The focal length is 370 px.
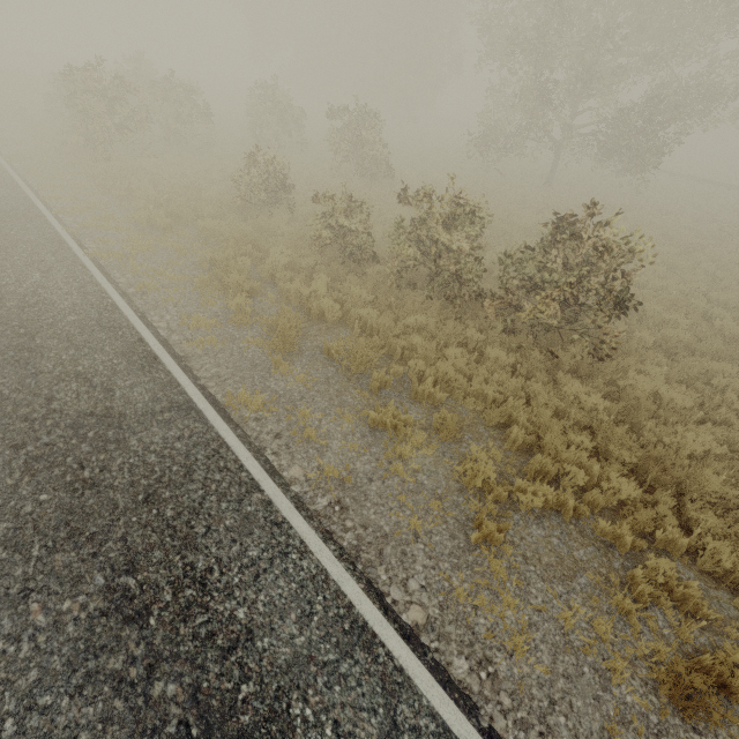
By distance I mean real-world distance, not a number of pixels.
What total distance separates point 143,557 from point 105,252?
28.8ft

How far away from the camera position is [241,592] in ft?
12.8

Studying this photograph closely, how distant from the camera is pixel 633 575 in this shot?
462cm

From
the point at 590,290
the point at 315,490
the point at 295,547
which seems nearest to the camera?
the point at 295,547

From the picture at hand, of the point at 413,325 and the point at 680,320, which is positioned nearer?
the point at 413,325

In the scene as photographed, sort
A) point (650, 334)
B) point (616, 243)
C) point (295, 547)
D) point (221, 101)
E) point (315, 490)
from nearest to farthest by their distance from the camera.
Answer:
point (295, 547) < point (315, 490) < point (616, 243) < point (650, 334) < point (221, 101)

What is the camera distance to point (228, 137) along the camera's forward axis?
22938 mm

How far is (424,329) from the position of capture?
901cm

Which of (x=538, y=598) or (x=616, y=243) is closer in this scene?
(x=538, y=598)

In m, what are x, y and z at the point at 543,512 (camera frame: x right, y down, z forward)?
(2.50, 2.05, 5.32)

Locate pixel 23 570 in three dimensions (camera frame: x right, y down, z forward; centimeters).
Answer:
(-352, 205, 376)

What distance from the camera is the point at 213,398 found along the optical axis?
6.16 metres

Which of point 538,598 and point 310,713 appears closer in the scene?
point 310,713

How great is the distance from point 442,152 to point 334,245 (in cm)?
2094

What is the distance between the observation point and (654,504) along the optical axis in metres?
5.78

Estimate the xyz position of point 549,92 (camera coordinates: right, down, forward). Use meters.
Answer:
(8.68, -13.37, 17.86)

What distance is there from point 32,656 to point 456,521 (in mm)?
4553

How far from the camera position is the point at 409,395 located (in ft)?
22.7

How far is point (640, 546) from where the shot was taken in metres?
4.86

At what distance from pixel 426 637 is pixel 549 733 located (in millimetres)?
1299

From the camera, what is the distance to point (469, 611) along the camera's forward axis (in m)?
4.20
